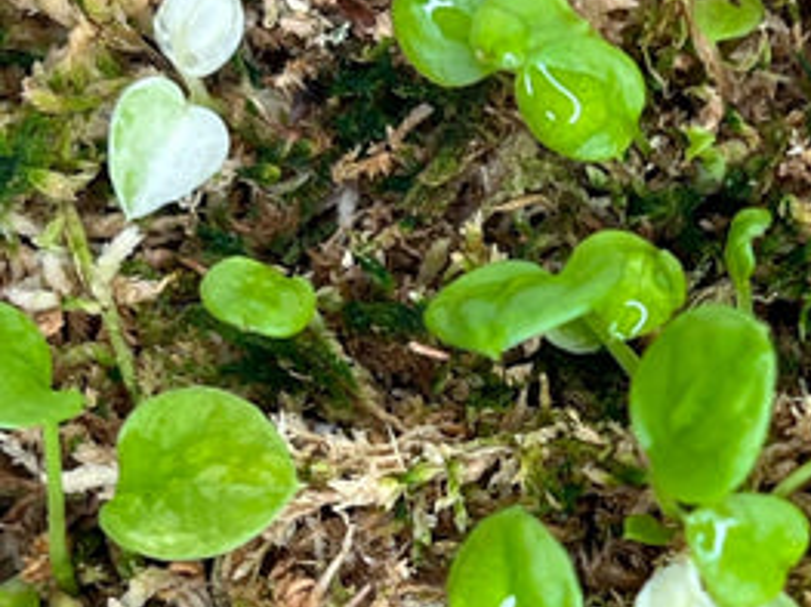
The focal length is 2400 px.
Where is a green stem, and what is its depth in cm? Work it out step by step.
Position in the image: (100, 300)
Opposite edges: (69, 204), (137, 399)
Apparent size = √((137 − 69)² + (399 − 204)²) = 207 px
Real size ≈ 1.7 cm
Distance from the camera = focal length × real size ÷ apparent size = 2400 × 1.7 ÷ 207 = 19.7 cm
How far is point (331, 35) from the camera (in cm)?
20.4
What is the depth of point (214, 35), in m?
0.200
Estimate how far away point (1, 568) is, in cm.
20.3
